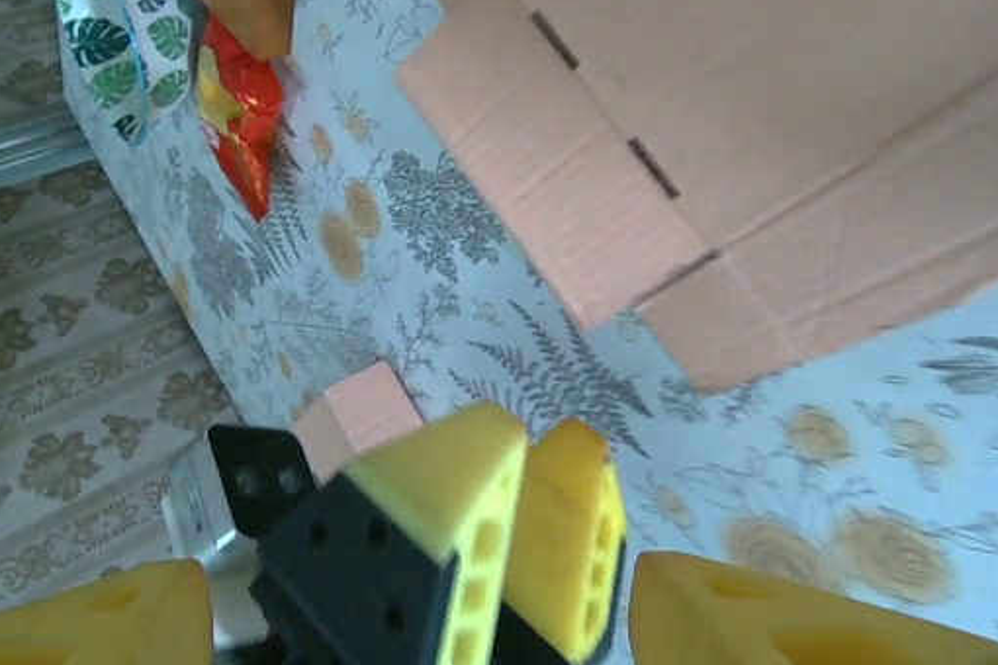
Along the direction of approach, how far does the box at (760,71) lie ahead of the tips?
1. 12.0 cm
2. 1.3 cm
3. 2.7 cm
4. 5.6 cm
1
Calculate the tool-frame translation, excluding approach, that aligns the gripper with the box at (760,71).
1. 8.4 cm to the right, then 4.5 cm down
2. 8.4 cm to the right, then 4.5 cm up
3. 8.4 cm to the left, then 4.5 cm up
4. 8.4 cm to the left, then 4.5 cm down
2
